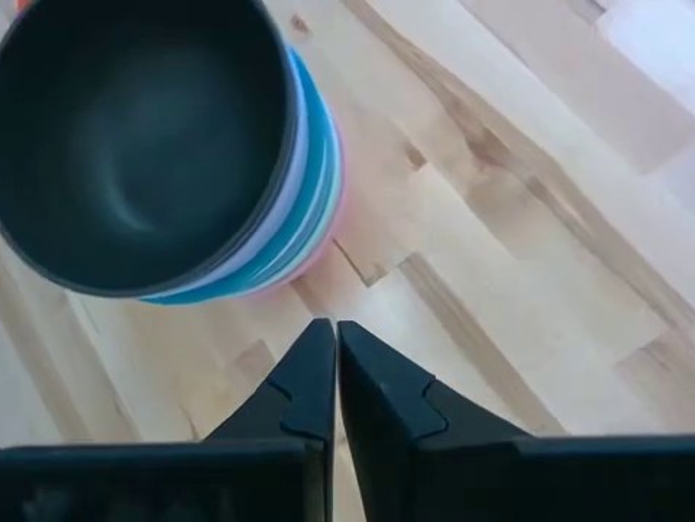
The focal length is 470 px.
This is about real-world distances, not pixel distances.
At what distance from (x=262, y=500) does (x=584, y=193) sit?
12.63 inches

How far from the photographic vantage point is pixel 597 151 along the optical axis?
0.31m

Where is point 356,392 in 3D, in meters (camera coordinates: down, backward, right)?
(0.024, -0.088, 0.001)

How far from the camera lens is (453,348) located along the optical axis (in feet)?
1.05

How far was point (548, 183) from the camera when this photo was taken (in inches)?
12.44

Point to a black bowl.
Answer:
(129,138)

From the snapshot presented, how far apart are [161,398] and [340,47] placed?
30.8 centimetres

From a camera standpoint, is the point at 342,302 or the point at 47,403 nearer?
the point at 342,302

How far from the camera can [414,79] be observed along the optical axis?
0.34 m

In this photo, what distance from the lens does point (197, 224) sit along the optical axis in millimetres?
225

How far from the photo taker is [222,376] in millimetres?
356

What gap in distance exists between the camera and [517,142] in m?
0.32

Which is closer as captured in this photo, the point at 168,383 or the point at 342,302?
the point at 342,302

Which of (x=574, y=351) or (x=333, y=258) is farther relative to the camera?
(x=333, y=258)

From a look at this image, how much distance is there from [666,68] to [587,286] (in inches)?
5.58

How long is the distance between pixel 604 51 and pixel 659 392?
212 millimetres

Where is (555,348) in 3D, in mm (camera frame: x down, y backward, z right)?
(54, -305, 128)

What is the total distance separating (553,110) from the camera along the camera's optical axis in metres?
0.32
